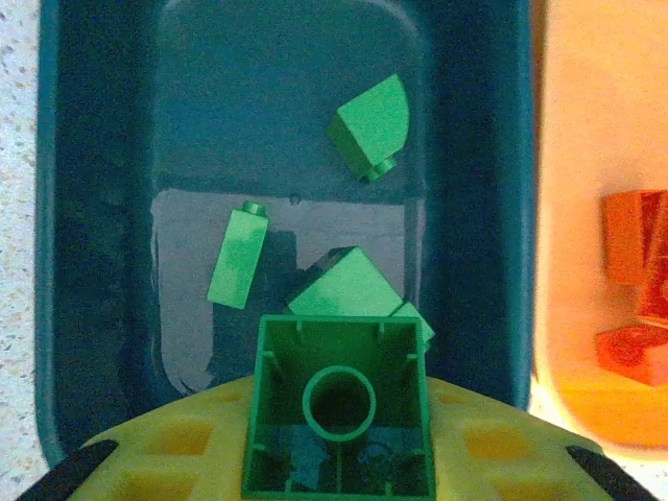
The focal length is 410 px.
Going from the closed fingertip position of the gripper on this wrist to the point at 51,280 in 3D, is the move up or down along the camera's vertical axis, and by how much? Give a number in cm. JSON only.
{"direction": "up", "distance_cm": 2.5}

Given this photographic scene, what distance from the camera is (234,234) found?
0.16 metres

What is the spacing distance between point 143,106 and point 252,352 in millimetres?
122

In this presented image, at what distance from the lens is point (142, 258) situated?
0.18 m

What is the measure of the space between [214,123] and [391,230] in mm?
99

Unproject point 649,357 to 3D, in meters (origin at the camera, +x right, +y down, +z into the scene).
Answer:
(0.154, 0.052, 0.195)

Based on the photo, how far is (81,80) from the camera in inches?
5.38

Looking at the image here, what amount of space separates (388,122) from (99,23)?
0.12 meters

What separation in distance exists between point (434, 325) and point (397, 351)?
11.7cm

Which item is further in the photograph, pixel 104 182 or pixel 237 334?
pixel 237 334

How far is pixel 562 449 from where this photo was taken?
2.38 inches

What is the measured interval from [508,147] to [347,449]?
0.13 metres

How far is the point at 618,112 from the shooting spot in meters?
0.22

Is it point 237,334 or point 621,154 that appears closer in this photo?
point 237,334

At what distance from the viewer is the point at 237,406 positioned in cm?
7.5

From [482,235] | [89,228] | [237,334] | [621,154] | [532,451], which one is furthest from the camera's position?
[621,154]

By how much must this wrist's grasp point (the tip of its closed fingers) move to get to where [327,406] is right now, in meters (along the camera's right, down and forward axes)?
(-0.003, 0.002, 0.001)

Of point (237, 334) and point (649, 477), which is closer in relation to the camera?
point (237, 334)

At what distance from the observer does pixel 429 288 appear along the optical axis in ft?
0.66

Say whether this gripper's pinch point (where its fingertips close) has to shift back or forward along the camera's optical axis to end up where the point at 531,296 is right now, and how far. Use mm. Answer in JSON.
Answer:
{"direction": "forward", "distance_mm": 54}

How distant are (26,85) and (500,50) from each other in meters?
0.20

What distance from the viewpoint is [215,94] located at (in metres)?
0.19

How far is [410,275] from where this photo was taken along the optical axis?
0.20 meters

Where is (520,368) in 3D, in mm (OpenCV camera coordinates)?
(68, 43, 146)

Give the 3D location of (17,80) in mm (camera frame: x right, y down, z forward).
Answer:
(-142, -76, 180)

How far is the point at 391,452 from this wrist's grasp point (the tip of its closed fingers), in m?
0.02

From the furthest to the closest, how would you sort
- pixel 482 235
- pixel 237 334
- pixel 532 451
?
pixel 237 334, pixel 482 235, pixel 532 451
